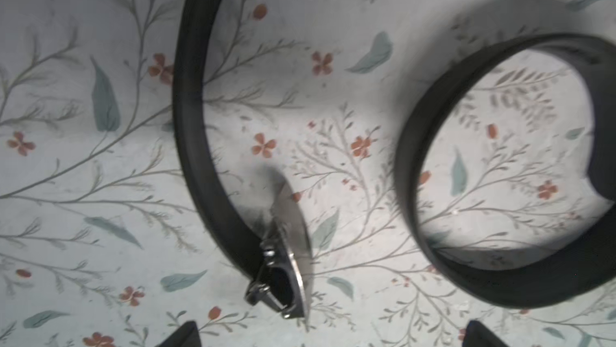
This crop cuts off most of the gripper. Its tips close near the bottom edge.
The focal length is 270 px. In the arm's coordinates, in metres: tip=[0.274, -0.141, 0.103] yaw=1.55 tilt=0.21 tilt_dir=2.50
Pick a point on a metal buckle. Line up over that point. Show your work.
Metal buckle: at (283, 258)
Where the gripper would land: (314, 219)
Error right in the image ≈ -0.018 m
Error up in the image ≈ 0.000 m
Image right, in the arm's axes = (cos(yaw), sin(yaw)) = (cos(1.55), sin(1.55)) = (0.021, 1.000)
Image up, in the arm's axes = (-sin(yaw), cos(yaw)) = (-1.000, 0.021)
Move = error right * image right + error up * image up = -0.018 * (0.021, 1.000) + 0.000 * (-1.000, 0.021) = (0.000, -0.018) m
Target = tip + move = (0.274, -0.141) + (0.000, -0.018) = (0.274, -0.159) m
Distance to move = sqrt(0.000^2 + (-0.018)^2) = 0.018 m
Lined up to begin with (within 0.02 m)? 0.018 < 0.02, so yes
